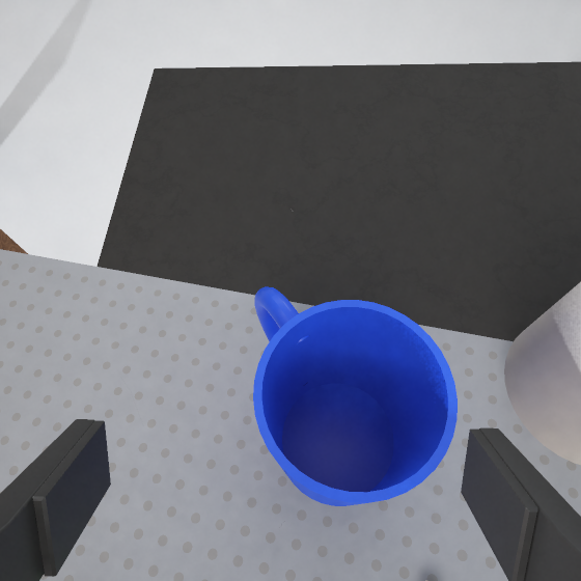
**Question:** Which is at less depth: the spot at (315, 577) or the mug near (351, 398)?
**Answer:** The spot at (315, 577)

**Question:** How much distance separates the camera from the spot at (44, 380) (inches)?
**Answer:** ~10.6 inches

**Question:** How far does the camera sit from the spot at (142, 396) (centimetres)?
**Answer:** ~26.2 centimetres

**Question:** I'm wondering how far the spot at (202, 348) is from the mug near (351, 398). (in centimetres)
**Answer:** ~9.9 centimetres

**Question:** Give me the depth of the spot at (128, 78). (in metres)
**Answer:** ~1.625 metres

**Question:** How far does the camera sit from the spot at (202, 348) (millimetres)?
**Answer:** ~275 millimetres

